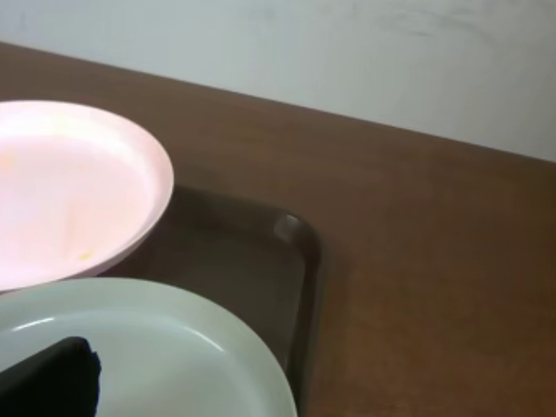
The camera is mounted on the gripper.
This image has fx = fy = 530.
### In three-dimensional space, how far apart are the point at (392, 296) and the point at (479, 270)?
~89 mm.

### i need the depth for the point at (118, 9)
~585 mm.

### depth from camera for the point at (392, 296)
~368 mm.

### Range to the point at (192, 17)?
~578 mm.

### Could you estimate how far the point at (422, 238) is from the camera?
~431 mm.

